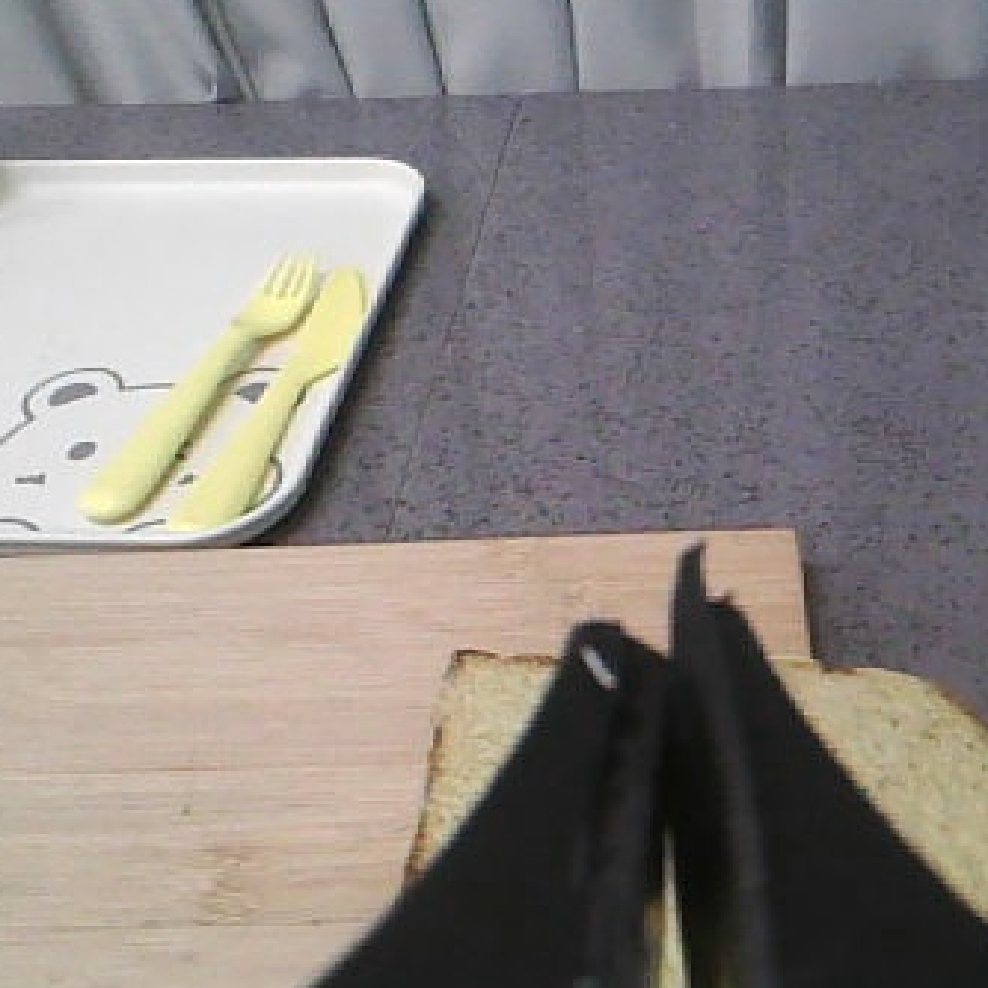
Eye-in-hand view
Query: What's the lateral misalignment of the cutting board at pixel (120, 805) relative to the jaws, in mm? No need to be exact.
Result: Left 133 mm
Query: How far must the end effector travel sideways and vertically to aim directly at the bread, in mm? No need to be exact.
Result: Right 64 mm and down 145 mm
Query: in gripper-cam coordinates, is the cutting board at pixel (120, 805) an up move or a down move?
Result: Down
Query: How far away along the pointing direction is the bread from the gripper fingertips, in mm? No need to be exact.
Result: Roughly 190 mm
